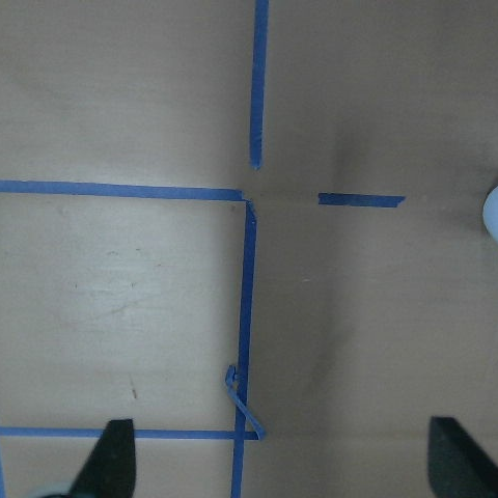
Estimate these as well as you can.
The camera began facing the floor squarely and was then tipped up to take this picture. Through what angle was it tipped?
18 degrees
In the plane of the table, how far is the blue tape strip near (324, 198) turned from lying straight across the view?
0 degrees
